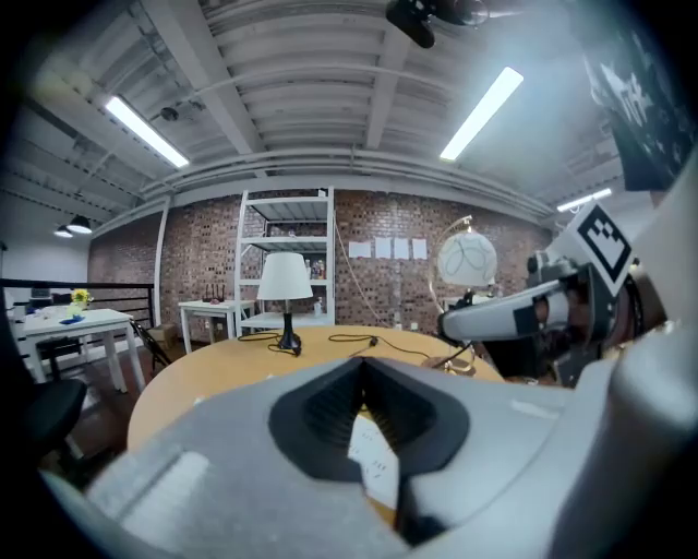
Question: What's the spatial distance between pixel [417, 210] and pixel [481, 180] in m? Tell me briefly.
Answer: Close to 1.05 meters.

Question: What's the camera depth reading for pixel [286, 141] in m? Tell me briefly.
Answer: Roughly 1.65 meters.

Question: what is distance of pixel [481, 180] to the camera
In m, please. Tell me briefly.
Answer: About 1.73 meters.

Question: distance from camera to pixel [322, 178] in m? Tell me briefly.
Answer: 1.99 meters, roughly.

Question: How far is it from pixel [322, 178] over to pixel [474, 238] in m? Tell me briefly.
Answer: Estimated: 2.23 meters.

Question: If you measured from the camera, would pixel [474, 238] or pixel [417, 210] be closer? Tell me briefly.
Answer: Closer: pixel [474, 238]

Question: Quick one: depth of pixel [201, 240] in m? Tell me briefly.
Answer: Maybe 1.82 meters.

